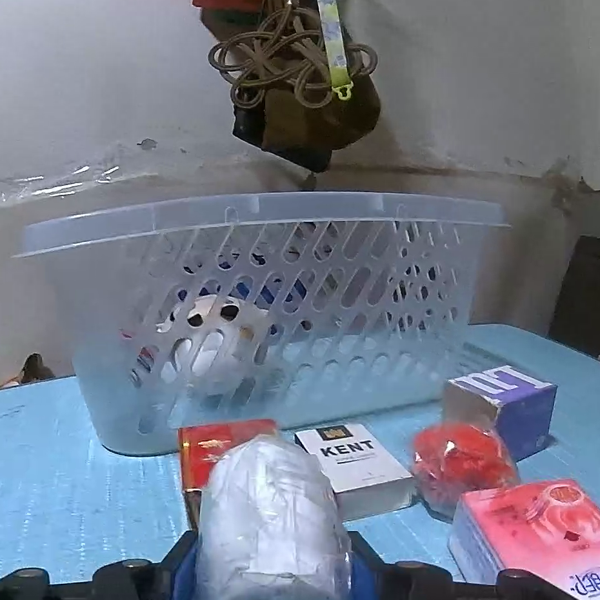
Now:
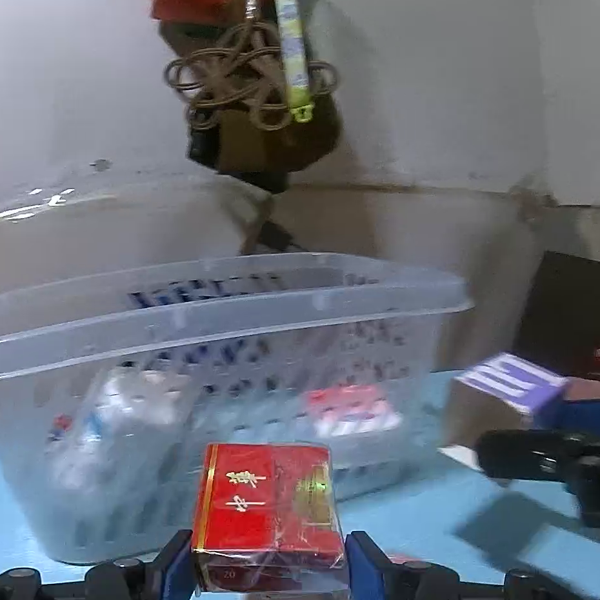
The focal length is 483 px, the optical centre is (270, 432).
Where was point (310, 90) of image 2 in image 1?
[349, 70]
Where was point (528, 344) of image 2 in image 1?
[562, 326]
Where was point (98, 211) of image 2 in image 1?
[145, 188]
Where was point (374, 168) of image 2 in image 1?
[413, 151]
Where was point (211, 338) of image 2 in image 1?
[282, 223]
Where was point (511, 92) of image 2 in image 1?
[543, 80]
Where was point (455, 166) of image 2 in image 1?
[490, 151]
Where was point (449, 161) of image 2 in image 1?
[484, 146]
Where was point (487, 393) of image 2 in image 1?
moved
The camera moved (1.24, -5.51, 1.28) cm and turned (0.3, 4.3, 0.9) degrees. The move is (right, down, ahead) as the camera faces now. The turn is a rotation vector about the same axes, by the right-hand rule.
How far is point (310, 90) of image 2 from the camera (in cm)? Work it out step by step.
Match in image 1: (349, 70)
Lens distortion: too large to triangulate
Depth: about 60.9 cm
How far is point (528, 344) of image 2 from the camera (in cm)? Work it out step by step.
Match in image 1: (562, 326)
Lens distortion: too large to triangulate
Depth: about 118.6 cm
